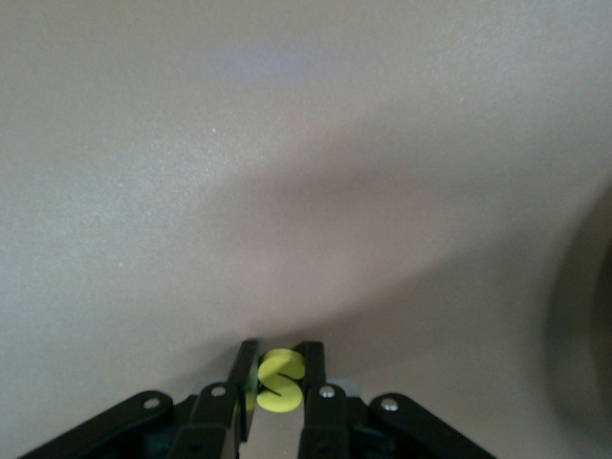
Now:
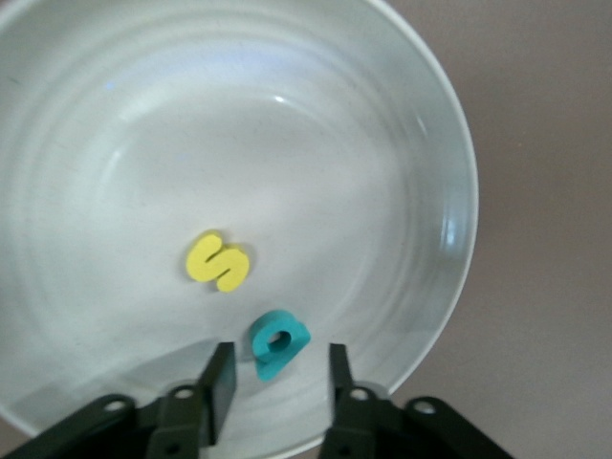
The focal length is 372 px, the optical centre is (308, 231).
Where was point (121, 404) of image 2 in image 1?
on the gripper
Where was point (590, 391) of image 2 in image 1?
out of view
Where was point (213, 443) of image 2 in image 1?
on the gripper
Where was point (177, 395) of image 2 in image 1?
on the gripper
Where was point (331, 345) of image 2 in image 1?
on the gripper
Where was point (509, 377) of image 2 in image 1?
out of view
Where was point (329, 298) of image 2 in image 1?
out of view
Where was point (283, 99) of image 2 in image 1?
out of view
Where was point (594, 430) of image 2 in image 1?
out of view
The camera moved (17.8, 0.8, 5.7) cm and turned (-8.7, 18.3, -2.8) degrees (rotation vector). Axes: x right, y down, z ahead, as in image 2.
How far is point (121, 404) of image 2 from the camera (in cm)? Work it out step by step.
In image 1: it moves with the camera, so can't triangulate
Depth ≈ 10.9 cm
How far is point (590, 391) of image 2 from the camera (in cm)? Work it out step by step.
In image 1: out of view, so can't triangulate
Depth ≈ 26.7 cm
